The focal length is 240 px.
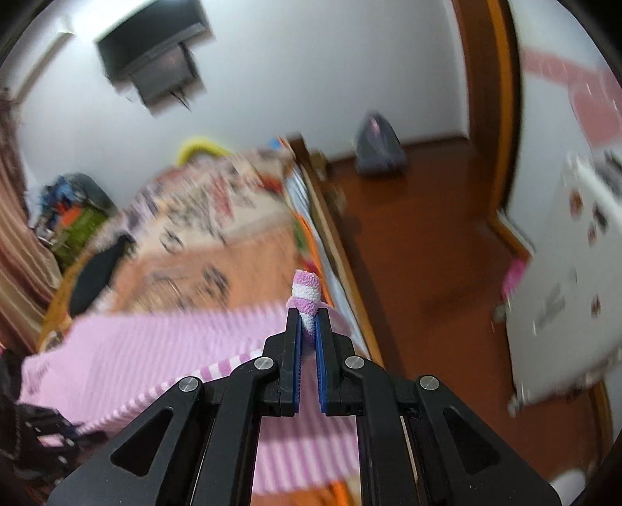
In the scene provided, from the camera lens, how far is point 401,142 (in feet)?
5.173

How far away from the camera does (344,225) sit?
1.169 metres

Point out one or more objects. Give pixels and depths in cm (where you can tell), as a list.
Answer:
- grey bag [379, 146]: 129.1 cm
- dark screen [152, 55]
- red-brown floor [428, 253]: 91.5 cm
- pants [307, 288]: 11.8 cm

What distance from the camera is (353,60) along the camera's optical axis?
1119 mm

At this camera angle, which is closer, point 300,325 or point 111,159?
point 300,325

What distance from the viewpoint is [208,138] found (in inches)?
53.57

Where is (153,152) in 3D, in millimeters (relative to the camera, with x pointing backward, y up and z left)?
(-1321, 734, 1046)

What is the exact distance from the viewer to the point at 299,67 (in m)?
1.130

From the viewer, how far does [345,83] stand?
4.047 ft

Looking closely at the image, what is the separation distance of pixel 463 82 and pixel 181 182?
2.027m

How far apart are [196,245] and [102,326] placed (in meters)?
0.246

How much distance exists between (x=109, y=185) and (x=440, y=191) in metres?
2.316

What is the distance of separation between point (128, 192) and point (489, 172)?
2.634 m

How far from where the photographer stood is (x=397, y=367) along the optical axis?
65.2 centimetres

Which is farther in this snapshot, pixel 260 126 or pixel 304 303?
pixel 260 126

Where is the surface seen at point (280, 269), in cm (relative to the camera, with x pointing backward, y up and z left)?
(-37.3, -1.8, 3.6)

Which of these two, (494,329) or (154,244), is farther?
(494,329)

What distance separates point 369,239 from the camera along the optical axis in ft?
3.471
